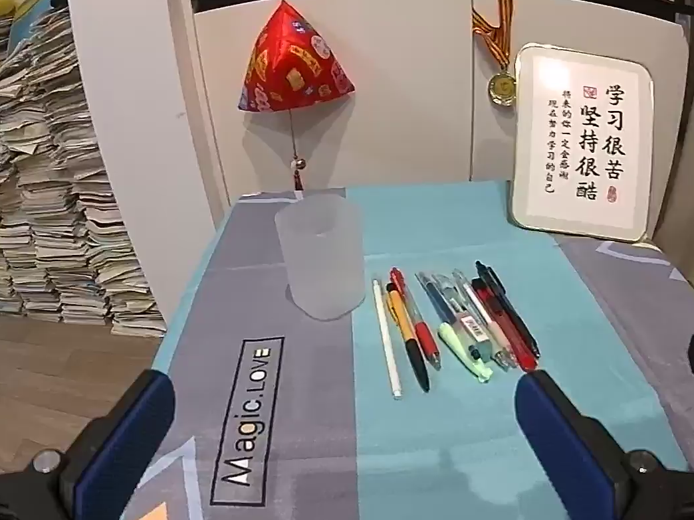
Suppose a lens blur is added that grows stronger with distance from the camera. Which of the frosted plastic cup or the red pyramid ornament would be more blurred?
The red pyramid ornament
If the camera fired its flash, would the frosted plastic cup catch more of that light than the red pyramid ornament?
Yes
